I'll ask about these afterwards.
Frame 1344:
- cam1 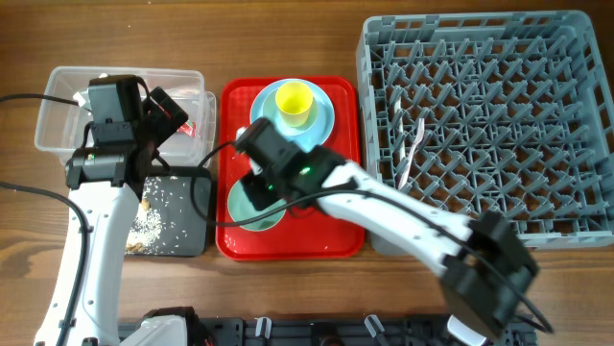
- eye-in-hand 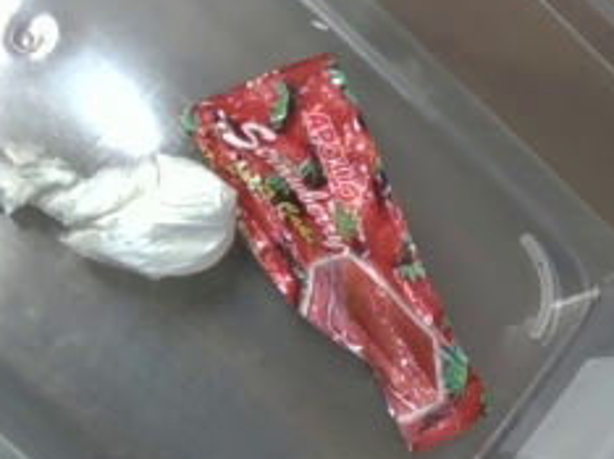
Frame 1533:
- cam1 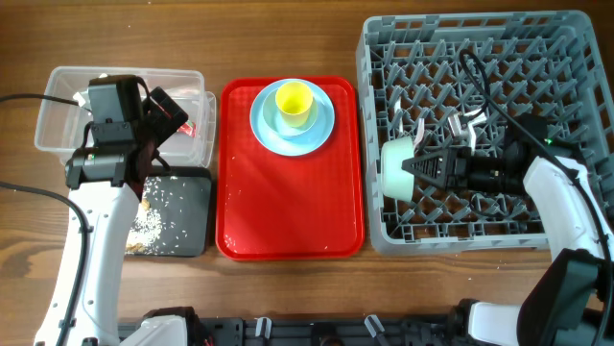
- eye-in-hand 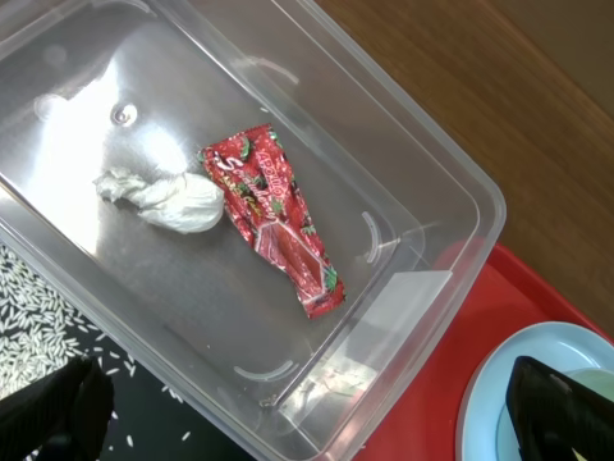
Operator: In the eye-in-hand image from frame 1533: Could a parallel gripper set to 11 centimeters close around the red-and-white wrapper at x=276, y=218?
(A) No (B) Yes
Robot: (B) Yes
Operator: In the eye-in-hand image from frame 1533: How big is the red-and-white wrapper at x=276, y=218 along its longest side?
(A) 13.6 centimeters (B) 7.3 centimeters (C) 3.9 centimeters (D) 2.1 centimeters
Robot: (A) 13.6 centimeters
